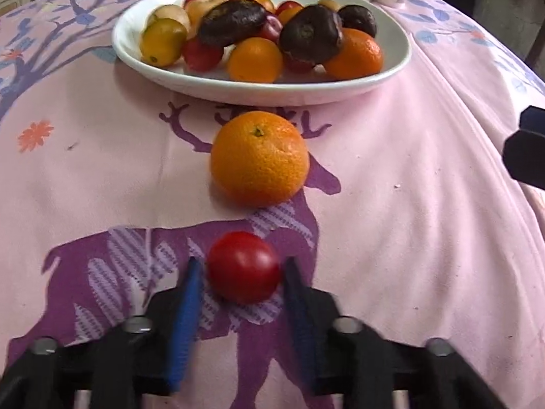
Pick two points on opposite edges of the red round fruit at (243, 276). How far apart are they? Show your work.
Actual size ~ 3.0 cm
Opposite edges: (243, 232), (243, 304)
Size in pixels = 304 - 232 = 72 px
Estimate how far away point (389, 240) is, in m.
0.148
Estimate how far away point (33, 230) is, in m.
0.149
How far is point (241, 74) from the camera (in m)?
0.188
